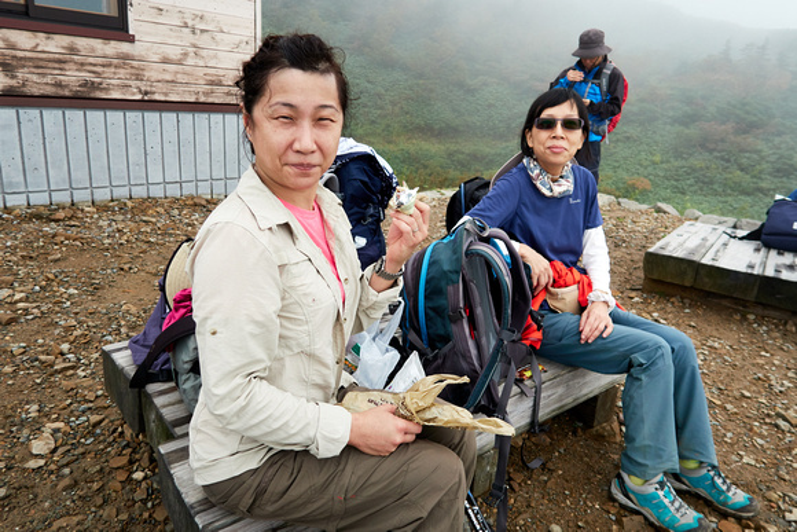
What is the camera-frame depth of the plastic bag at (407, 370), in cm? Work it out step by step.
Opposite edges: (417, 352), (388, 391)
Actual span across the line of sight ≈ 19.9 cm
Span in pixels = √((417 - 388)² + (391 - 352)²) = 49 px
Focal length ≈ 510 px
Depth = focal length · actual span / span in pixels = 510 · 19.9 / 49 = 207.1 cm
